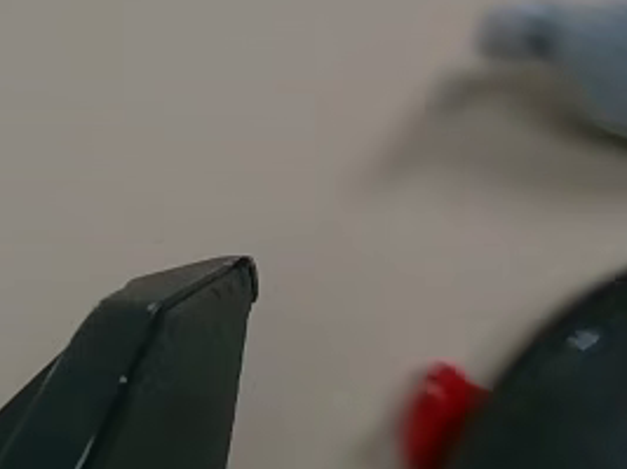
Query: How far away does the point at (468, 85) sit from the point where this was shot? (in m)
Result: approximately 0.284 m
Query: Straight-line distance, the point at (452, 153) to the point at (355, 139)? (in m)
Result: approximately 0.029 m
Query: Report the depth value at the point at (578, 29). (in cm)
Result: approximately 23.6 cm
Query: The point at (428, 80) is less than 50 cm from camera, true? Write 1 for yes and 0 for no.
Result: 1
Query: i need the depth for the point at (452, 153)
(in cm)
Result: approximately 26.2 cm
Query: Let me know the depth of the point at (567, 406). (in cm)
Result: approximately 18.9 cm
